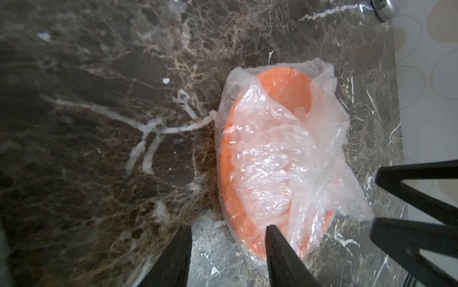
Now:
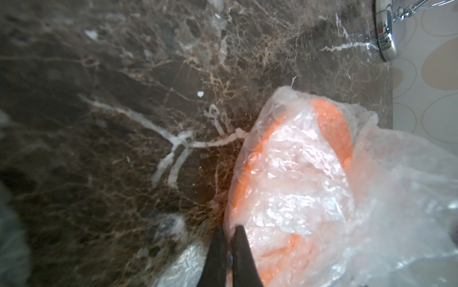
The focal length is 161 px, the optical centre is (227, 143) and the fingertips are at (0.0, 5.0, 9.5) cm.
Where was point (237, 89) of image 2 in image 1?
[206, 72]
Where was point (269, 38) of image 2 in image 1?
[237, 15]
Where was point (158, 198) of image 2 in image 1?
[134, 184]
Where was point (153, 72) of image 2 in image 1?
[112, 65]
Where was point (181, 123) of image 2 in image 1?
[149, 112]
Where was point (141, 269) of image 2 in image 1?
[126, 250]
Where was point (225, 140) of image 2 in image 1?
[199, 124]
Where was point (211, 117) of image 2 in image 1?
[181, 102]
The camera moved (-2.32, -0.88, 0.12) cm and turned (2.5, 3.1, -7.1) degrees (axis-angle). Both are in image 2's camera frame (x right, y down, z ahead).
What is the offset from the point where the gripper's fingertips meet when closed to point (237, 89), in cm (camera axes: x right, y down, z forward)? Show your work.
In image 1: (206, 72)
Lens distortion: small
Without the rotation = (206, 72) rotated by (-2.5, -3.1, 7.1) degrees = (206, 77)
Shift in x = 206 − 237 = -31 px
Pixels from centre = 206 − 227 = -21 px
Depth = (focal length × move right − pixels from centre × move ahead) / shift = (161 × (-2.32) − (-21) × 0.12) / (-31) = (-373.52 − (-2.52)) / (-31) = -371 / (-31) = 12.0 cm
Right of the camera ≈ 0.8 cm
Down from the camera ≈ -3.7 cm
From the fingertips = (right, down, depth) − fingertips = (0.8, -3.7, 12.0) − (0.0, 5.0, 9.5) = (0.8, -8.7, 2.5) cm
If I closed now, would that point be between the fingertips? no
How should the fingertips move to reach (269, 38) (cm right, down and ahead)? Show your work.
In image 1: (237, 15)
Lens distortion: small
Without the rotation = (237, 15) rotated by (-2.5, -3.1, 7.1) degrees = (243, 28)
Shift in x = 243 − 269 = -26 px
Pixels from centre = 243 − 227 = 16 px
Depth = (focal length × move right − pixels from centre × move ahead) / shift = (161 × (-2.32) − 16 × 0.12) / (-26) = (-373.52 − 1.92) / (-26) = -375.44 / (-26) = 14.4 cm
Right of the camera ≈ 3.9 cm
Down from the camera ≈ -8.8 cm
From the fingertips = (right, down, depth) − fingertips = (3.9, -8.8, 14.4) − (0.0, 5.0, 9.5) = (3.9, -13.8, 4.9) cm
If I closed now, would that point be between the fingertips? no
